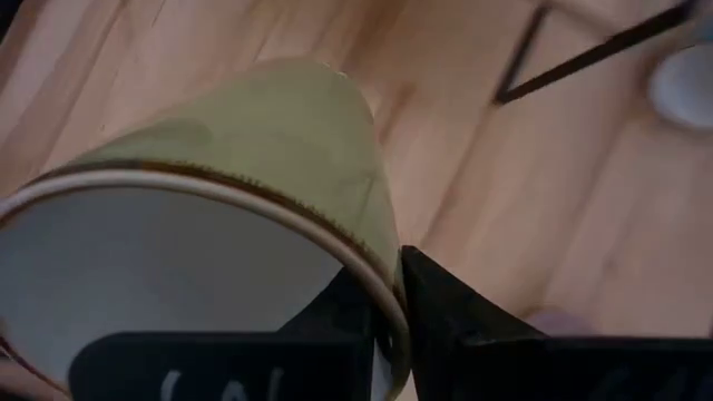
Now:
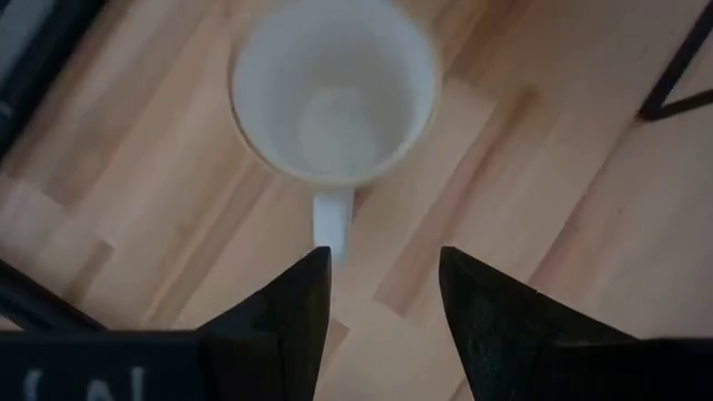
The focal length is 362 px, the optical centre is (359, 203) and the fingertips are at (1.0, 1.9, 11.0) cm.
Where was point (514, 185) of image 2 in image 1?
[402, 165]
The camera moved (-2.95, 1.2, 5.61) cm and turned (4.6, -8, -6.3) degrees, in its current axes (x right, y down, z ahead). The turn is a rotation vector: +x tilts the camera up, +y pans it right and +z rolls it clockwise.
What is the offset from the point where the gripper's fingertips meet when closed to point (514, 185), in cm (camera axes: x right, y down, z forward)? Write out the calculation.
Match in image 1: (402, 165)
Lens distortion: small
Corrected for the turn = (402, 165) rotated by (-4.6, 8, 6.3) degrees = (456, 201)
Parallax in x = 456 − 514 = -58 px
Pixels from centre = 456 − 359 = 97 px
Depth = (focal length × move right − pixels from centre × move ahead) / parallax = (362 × (-2.95) − 97 × 5.61) / (-58) = (-1067.9 − 544.17) / (-58) = -1612.07 / (-58) = 27.8 cm
Right of the camera = (x − centre x) × depth / focal length = (514 − 359) × 27.8 / 362 = 11.9 cm
Down from the camera = (y − centre y) × depth / focal length = (185 − 203) × 27.8 / 362 = -1.4 cm
From the fingertips = (right, down, depth) − fingertips = (11.9, -1.4, 27.8) − (1.0, 1.9, 11.0) = (10.9, -3.3, 16.8) cm
Between the fingers? no
